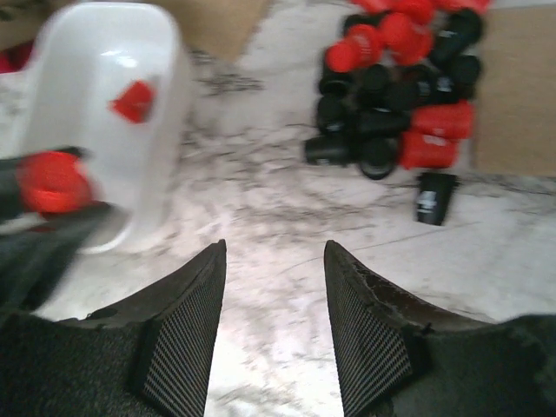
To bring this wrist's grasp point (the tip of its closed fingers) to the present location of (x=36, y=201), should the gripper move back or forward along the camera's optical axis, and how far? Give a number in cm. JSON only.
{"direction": "forward", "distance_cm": 2.6}

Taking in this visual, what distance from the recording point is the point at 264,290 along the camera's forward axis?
33.4 centimetres

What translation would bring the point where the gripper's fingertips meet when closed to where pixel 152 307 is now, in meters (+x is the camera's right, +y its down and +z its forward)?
(-0.024, 0.005, -0.070)

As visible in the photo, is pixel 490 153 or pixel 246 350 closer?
pixel 490 153

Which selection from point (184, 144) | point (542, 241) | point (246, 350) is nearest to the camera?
point (542, 241)

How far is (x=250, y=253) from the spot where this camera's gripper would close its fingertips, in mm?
195

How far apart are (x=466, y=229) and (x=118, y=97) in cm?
36.7

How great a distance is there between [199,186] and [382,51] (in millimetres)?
228

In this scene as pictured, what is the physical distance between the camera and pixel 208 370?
0.372 feet

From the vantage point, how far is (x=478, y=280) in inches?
11.40

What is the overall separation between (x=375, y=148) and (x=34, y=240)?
242 mm

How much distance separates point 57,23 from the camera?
0.352 metres

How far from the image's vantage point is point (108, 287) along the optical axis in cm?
37.7

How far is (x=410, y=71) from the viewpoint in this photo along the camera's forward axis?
29.1 centimetres

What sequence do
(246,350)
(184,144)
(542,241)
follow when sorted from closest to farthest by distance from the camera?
(542,241) < (246,350) < (184,144)

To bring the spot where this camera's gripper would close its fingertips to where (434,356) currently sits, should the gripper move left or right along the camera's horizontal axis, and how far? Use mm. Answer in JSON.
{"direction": "right", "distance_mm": 28}

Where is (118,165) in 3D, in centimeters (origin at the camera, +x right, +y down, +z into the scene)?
(-18.5, -5.1, 38.9)

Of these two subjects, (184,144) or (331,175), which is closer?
(331,175)

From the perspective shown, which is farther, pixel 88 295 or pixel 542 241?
pixel 88 295

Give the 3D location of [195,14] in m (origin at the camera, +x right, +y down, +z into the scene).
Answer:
(-0.095, -0.220, 0.380)

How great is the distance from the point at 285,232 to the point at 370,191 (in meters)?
0.090

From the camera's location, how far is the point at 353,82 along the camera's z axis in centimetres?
30.8

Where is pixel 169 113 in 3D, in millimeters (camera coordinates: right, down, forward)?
(-105, -93, 325)

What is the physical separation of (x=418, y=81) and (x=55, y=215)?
10.98 inches

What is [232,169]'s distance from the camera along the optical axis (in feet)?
1.168

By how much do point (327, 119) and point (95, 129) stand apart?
0.922 feet

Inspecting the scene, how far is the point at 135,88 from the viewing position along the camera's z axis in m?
0.364
